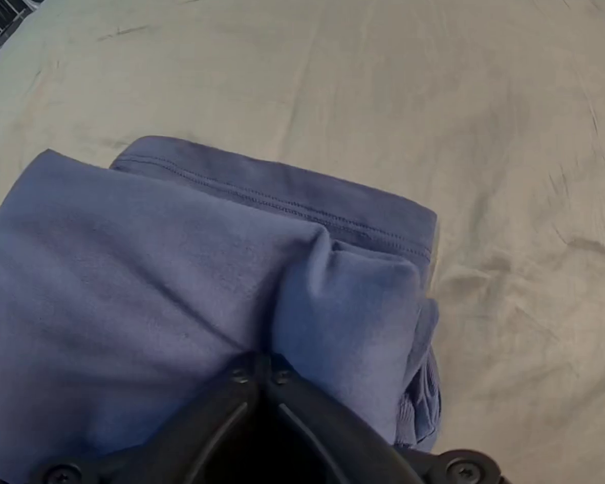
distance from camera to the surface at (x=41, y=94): 19.4 cm
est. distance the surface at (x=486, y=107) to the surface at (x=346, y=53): 8.3 cm
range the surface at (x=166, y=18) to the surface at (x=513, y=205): 29.2 cm
